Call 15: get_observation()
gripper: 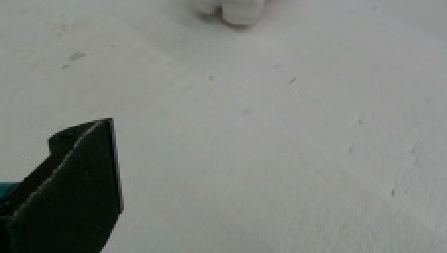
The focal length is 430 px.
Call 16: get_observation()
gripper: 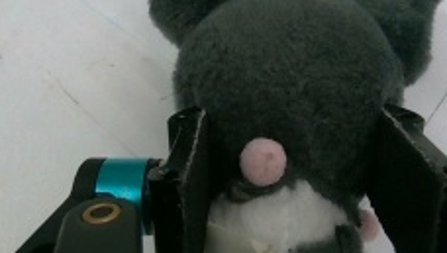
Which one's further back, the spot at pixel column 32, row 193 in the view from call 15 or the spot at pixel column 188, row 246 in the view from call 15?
spot at pixel column 188, row 246 in the view from call 15
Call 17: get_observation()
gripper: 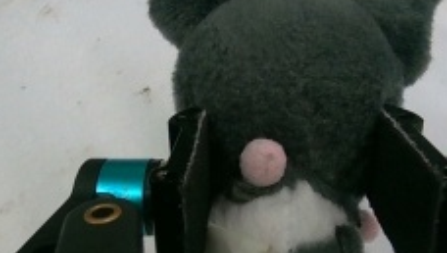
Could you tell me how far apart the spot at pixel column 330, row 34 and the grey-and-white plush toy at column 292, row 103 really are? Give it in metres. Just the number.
0.016
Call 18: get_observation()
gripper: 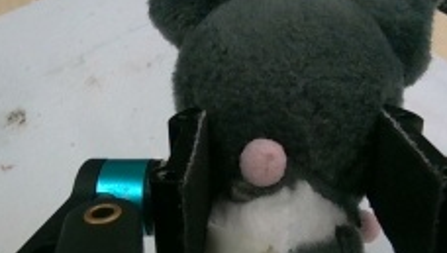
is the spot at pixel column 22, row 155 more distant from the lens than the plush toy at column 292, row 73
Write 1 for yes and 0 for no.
1
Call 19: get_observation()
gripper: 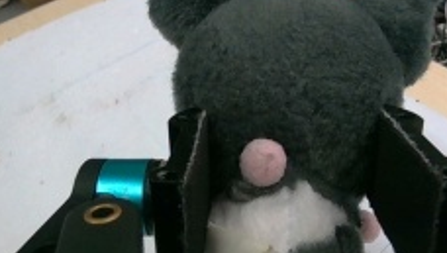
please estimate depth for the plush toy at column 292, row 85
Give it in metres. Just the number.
0.078
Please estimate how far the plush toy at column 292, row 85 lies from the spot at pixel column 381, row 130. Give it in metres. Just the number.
0.022
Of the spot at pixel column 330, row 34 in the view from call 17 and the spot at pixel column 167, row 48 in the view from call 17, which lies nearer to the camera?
spot at pixel column 330, row 34 in the view from call 17
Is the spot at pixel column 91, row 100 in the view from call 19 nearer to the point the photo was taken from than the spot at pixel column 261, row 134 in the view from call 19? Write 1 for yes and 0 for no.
0
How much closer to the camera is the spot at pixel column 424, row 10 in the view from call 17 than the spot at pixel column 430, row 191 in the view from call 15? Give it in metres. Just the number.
0.068
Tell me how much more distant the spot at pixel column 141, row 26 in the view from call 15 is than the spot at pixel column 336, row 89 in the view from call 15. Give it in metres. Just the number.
0.049
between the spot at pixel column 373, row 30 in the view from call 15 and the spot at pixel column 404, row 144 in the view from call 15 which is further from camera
spot at pixel column 373, row 30 in the view from call 15
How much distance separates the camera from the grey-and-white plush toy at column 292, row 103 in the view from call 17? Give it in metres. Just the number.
0.077
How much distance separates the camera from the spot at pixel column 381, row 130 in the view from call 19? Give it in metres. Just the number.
0.084
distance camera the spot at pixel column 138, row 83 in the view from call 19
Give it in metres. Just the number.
0.447
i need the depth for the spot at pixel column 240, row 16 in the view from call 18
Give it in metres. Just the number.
0.086
